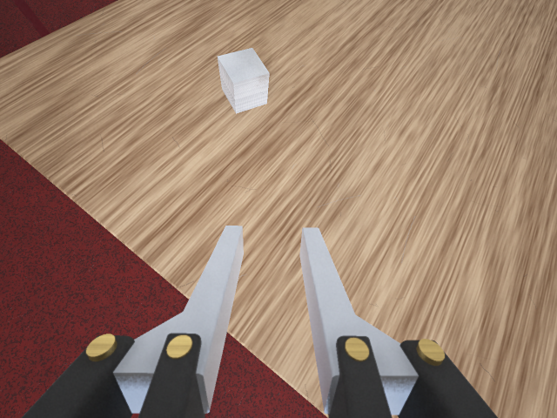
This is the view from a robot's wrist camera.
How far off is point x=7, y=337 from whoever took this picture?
About 89.7 centimetres.
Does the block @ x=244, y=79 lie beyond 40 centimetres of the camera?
no
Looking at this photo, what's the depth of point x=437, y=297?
Point x=437, y=297 sits about 22.2 centimetres away.
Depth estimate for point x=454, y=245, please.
Roughly 24.5 centimetres.
